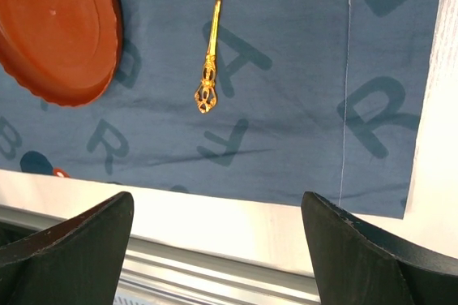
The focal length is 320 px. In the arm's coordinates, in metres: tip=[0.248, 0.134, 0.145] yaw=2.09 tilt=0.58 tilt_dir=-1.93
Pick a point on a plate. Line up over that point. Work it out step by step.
Plate: at (46, 27)
Where the gripper would land: (279, 114)
Gap right in the image ~ -0.230 m
Gap up in the image ~ 0.060 m
Image right, in the arm's axes = (cos(yaw), sin(yaw)) = (cos(2.09), sin(2.09)) = (-0.496, 0.868)
Image up, in the arm's axes = (-sin(yaw), cos(yaw)) = (-0.868, -0.496)
Move = gap right * image right + gap up * image up = -0.230 * (-0.496, 0.868) + 0.060 * (-0.868, -0.496) = (0.062, -0.229) m
New position = tip + move = (0.248, 0.134) + (0.062, -0.229) = (0.310, -0.095) m
Length of the move = sqrt(0.062**2 + (-0.229)**2) = 0.237 m
Already lined up (within 0.02 m)? 0.237 >= 0.02, so no
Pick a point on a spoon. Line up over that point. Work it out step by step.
Spoon: at (215, 36)
Where the gripper would land: (279, 114)
Gap right in the image ~ -0.054 m
Gap up in the image ~ 0.059 m
Image right, in the arm's axes = (cos(yaw), sin(yaw)) = (cos(2.09), sin(2.09)) = (-0.496, 0.868)
Image up, in the arm's axes = (-sin(yaw), cos(yaw)) = (-0.868, -0.496)
Move = gap right * image right + gap up * image up = -0.054 * (-0.496, 0.868) + 0.059 * (-0.868, -0.496) = (-0.024, -0.076) m
New position = tip + move = (0.248, 0.134) + (-0.024, -0.076) = (0.224, 0.058) m
Length of the move = sqrt((-0.024)**2 + (-0.076)**2) = 0.080 m
Already lined up (within 0.02 m)? 0.080 >= 0.02, so no
